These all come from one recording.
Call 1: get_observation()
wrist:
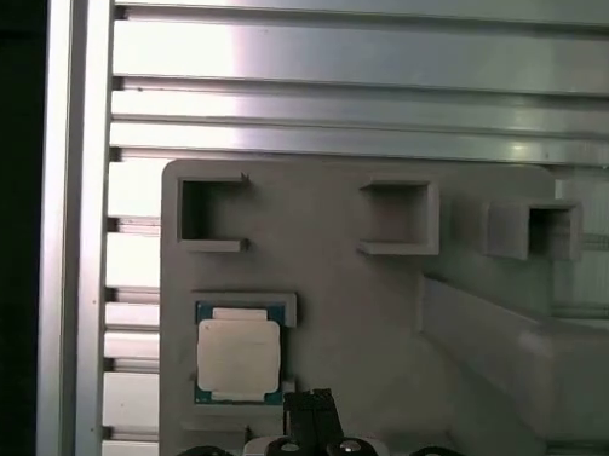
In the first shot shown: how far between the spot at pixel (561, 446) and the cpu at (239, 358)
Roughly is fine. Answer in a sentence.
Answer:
The segment joining the spot at pixel (561, 446) and the cpu at (239, 358) has a length of 198mm.
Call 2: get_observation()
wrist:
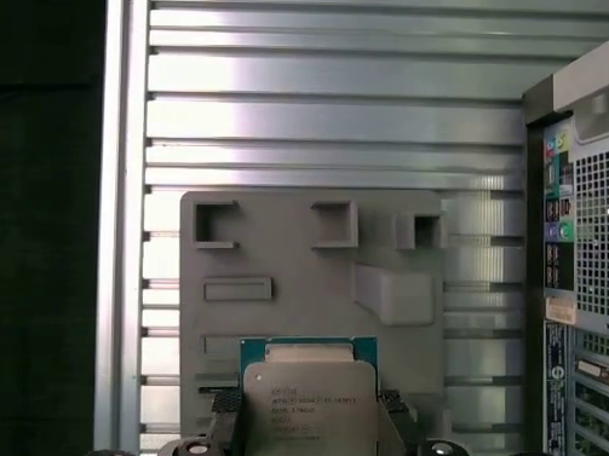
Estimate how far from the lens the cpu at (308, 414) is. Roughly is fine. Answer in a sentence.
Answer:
The estimated depth of the cpu at (308, 414) from the camera is 153mm.
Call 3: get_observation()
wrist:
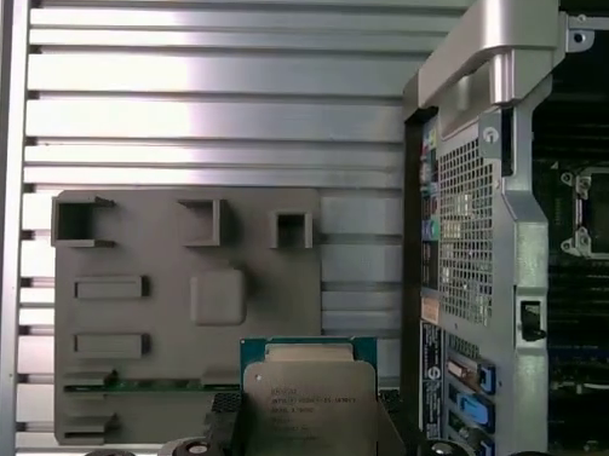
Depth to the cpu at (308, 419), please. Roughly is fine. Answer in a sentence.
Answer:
The depth of the cpu at (308, 419) is 152mm.
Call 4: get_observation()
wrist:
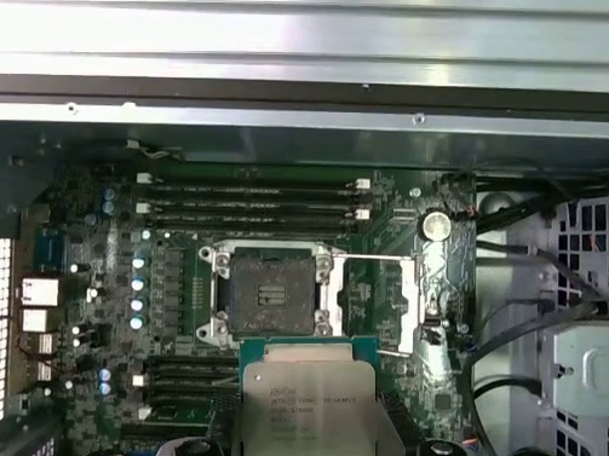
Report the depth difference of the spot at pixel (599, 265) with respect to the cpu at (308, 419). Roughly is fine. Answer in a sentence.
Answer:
The depth gap between the cpu at (308, 419) and the farther spot at pixel (599, 265) is 155mm.
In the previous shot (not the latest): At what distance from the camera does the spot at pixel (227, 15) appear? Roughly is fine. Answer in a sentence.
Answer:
The photo places the spot at pixel (227, 15) at a depth of 409mm.
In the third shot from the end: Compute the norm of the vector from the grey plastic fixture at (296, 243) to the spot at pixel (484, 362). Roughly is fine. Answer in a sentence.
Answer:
In the real scene, the grey plastic fixture at (296, 243) and the spot at pixel (484, 362) are separated by 190mm, point to point.
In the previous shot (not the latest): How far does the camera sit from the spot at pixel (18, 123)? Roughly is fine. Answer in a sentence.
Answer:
The spot at pixel (18, 123) has a depth from the camera of 395mm.
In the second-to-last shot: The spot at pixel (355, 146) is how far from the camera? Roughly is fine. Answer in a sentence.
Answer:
Looking through the camera, the spot at pixel (355, 146) is about 413mm away.
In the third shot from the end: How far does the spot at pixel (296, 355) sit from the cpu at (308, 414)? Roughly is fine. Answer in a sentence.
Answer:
In the real scene, the cpu at (308, 414) and the spot at pixel (296, 355) are separated by 19mm, point to point.
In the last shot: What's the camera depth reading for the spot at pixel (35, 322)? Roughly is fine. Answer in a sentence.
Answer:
From the lens, the spot at pixel (35, 322) is about 299mm away.
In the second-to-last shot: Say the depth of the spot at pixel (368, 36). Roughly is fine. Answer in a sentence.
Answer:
The camera depth at the spot at pixel (368, 36) is 417mm.
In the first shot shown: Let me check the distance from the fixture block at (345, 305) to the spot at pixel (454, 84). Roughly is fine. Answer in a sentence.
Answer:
Between the fixture block at (345, 305) and the spot at pixel (454, 84), the distance is 139mm.
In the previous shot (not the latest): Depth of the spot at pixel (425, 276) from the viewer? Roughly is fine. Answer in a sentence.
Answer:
The range from the camera to the spot at pixel (425, 276) is 385mm.
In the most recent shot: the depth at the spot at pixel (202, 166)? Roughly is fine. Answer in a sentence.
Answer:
The depth of the spot at pixel (202, 166) is 333mm.
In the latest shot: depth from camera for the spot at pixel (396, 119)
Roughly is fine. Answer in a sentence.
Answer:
The spot at pixel (396, 119) appears at a camera distance of 192mm.
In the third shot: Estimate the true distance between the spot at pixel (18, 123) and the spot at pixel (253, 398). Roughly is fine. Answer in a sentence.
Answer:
The spot at pixel (253, 398) lies at a distance from the spot at pixel (18, 123) of about 362mm.
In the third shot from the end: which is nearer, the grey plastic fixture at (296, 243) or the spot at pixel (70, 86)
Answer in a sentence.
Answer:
Of the grey plastic fixture at (296, 243) and the spot at pixel (70, 86), the one in front from the camera's view is the grey plastic fixture at (296, 243).
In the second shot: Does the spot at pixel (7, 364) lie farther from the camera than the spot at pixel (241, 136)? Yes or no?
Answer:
yes
